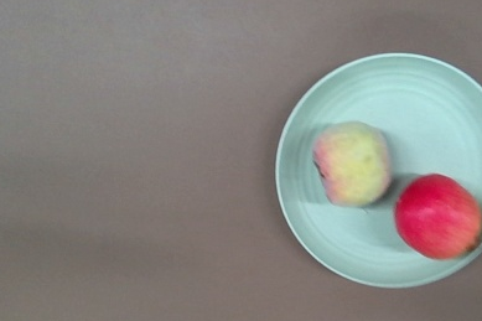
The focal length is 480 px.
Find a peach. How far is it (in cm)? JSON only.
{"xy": [353, 161], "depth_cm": 39.9}
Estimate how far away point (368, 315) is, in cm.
51.2
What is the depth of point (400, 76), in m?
0.452
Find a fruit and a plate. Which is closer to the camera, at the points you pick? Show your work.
Fruit: pixel (439, 217), depth: about 40.9 cm
Plate: pixel (444, 96), depth: about 45.3 cm
Comparison: 40.9 < 45.3
Closer to the camera: fruit
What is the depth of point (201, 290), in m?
0.529
